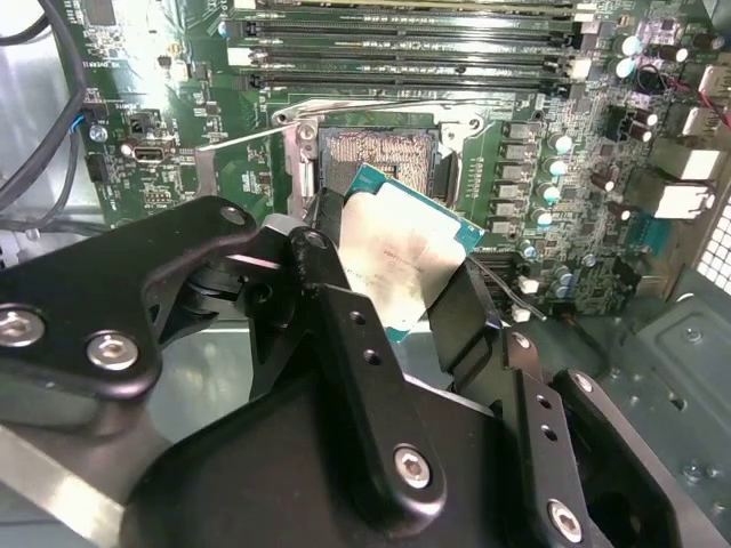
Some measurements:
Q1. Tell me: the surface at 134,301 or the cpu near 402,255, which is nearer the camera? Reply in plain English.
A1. In the comparison between the surface at 134,301 and the cpu near 402,255, the closer to the camera is the surface at 134,301.

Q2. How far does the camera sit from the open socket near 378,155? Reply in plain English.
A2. The image puts the open socket near 378,155 at a depth of 23cm.

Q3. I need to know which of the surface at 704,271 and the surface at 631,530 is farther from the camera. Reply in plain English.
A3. Depth comparison of the surface at 704,271 and the surface at 631,530: the farther is the surface at 704,271.

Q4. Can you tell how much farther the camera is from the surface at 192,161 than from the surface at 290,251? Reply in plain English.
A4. The surface at 192,161 sits deeper in the scene than the surface at 290,251, by 12cm.

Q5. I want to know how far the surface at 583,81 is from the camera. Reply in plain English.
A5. The surface at 583,81 is at a depth of 20cm.

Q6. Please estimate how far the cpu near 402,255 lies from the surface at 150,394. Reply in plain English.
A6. As the crow flies, the cpu near 402,255 to the surface at 150,394 is 10cm.

